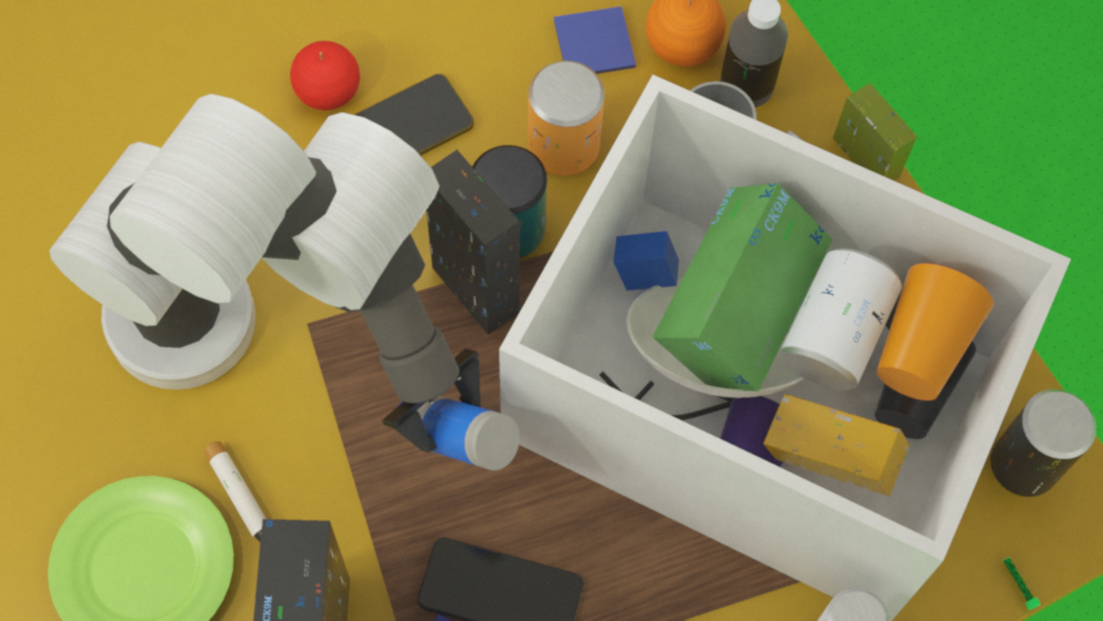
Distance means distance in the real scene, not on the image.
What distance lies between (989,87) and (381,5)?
1.32 meters

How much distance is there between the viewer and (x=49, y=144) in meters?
1.77

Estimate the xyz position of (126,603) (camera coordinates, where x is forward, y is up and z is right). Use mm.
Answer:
(1575, -267, -388)

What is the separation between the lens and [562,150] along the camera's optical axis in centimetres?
170.8

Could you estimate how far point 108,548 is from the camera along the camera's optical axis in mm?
1595

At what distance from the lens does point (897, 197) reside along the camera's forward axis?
1513mm

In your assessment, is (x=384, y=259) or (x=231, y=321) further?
(x=231, y=321)

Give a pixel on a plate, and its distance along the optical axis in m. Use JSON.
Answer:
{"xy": [141, 555], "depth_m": 1.593}

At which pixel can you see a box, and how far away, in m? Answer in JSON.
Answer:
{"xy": [874, 133], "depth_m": 1.700}

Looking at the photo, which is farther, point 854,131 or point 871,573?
point 854,131

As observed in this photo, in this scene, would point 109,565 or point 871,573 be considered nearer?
point 871,573

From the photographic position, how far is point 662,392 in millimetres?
1665

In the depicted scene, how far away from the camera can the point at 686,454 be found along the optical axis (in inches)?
57.07

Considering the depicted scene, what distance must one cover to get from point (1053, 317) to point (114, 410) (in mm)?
1555

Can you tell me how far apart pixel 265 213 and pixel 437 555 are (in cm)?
43.1

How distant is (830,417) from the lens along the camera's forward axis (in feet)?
5.02

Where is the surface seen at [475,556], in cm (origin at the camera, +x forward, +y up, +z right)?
(159.2, -22.7, -7.0)

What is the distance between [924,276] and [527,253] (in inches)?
15.83

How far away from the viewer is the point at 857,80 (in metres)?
2.81
